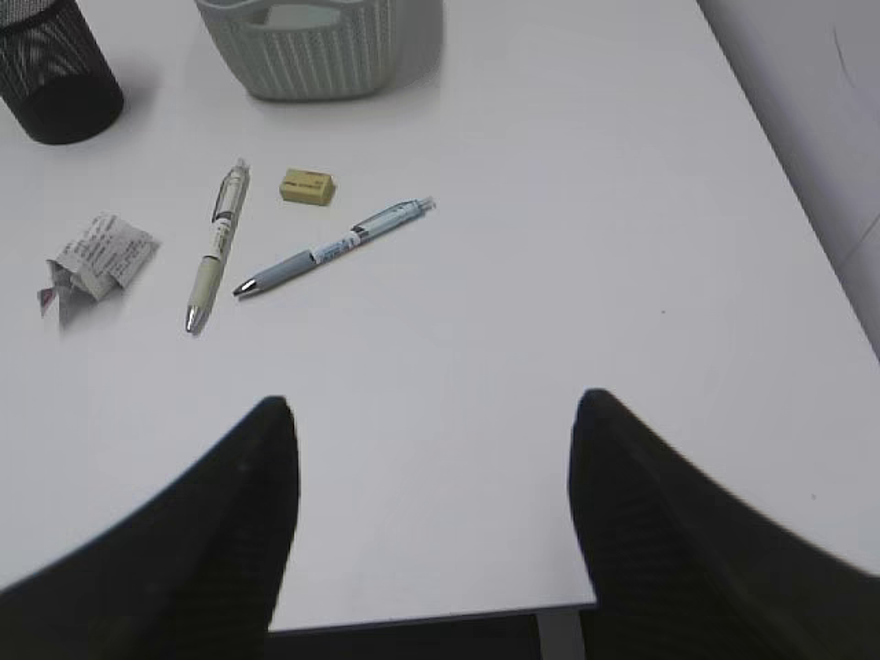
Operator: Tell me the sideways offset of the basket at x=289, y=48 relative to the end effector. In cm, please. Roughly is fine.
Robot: From here, 9 cm left.
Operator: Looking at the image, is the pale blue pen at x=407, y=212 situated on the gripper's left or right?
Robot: Left, I think.
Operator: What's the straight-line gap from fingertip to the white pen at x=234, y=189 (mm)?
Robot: Around 388 mm to the white pen at x=234, y=189.
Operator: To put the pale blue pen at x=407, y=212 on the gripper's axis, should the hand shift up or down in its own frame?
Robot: In the end effector's frame, the vertical direction toward the pale blue pen at x=407, y=212 is down.
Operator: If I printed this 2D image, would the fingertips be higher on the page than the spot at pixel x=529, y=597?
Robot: Yes.
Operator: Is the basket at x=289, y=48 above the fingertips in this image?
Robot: Yes.
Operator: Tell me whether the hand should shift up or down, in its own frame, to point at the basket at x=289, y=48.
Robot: To aim directly at the basket at x=289, y=48, the end effector must shift, in its own frame, up.
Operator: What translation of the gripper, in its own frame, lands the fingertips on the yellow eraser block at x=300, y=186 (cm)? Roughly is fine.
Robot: Move 9 cm left, 4 cm down and 36 cm forward.
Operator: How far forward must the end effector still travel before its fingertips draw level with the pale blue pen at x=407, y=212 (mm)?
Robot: About 334 mm.
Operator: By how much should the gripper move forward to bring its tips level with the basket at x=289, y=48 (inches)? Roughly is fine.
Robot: Approximately 16 in.
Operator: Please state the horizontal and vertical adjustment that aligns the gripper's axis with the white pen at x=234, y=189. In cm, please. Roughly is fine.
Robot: In the tool frame, pointing the fingers straight at the white pen at x=234, y=189 calls for a shift of 13 cm left and 5 cm down.
